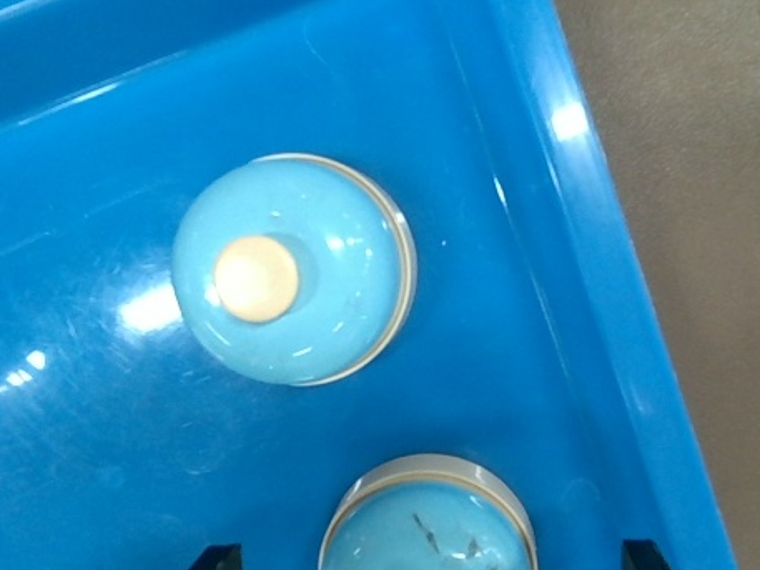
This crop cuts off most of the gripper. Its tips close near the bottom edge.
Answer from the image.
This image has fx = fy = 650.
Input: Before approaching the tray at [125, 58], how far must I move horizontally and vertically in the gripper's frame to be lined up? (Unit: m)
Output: left by 0.086; up by 0.130
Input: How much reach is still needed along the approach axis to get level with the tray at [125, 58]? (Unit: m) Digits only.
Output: 0.029
